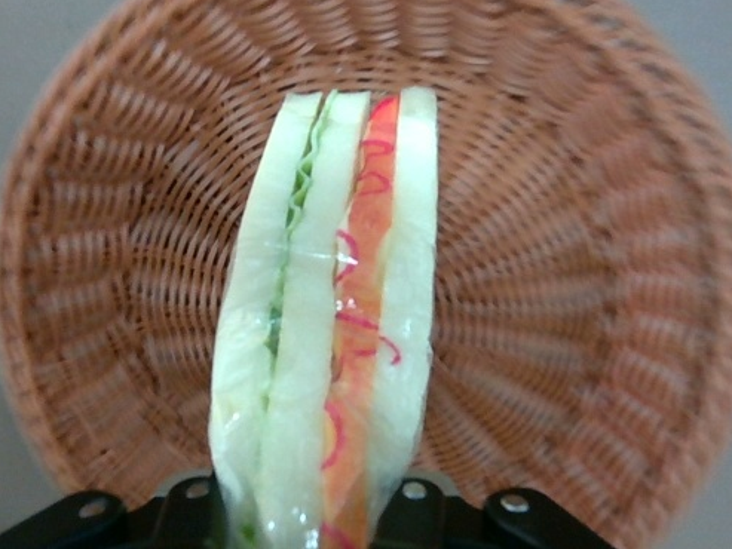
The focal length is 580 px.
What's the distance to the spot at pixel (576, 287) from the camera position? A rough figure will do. around 25cm
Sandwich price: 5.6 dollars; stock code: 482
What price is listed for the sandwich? The listed price is 5.6 dollars.
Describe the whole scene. A sandwich in clear wrapping is in front of a round, reddish-brown wicker basket, seen from above. The sandwich has pale bread with green and orange-red layers between the slices. Black gripper parts show at the bottom edge, and a plain grey surface is visible around the basket.
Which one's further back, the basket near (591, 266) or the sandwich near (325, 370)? the basket
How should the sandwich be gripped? Gently, without squashing the bread.
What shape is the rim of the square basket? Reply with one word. Round
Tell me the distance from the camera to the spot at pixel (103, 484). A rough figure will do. around 25cm
